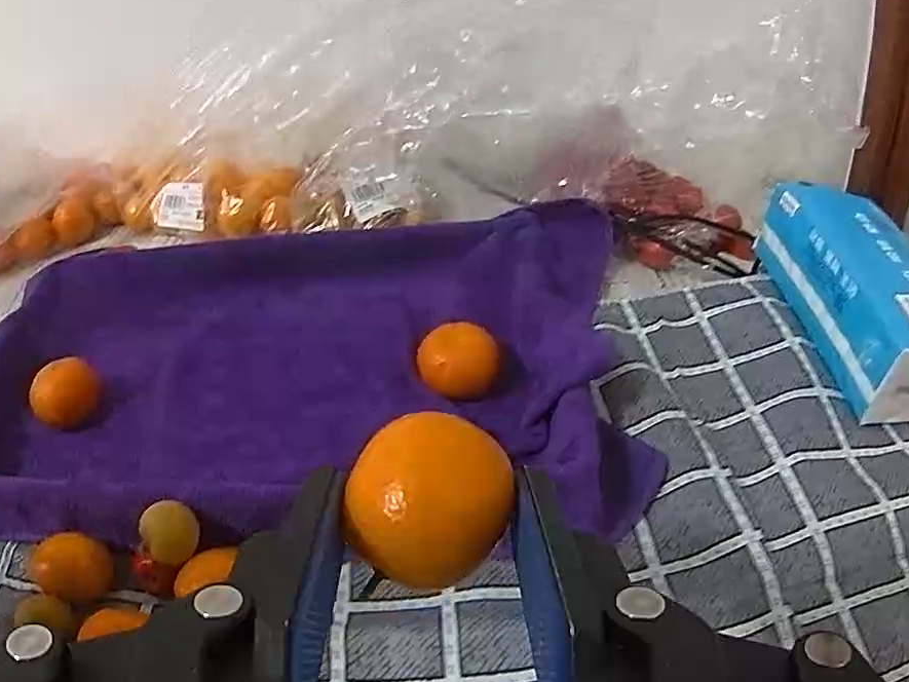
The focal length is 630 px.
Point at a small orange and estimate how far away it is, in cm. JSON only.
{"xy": [459, 358], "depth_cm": 30.5}
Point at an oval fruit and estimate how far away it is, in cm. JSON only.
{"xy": [66, 391], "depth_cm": 29.8}
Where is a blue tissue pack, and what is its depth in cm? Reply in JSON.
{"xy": [905, 349], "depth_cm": 23.9}
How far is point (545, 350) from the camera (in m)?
0.300
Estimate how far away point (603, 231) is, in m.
0.397
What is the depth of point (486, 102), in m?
0.389
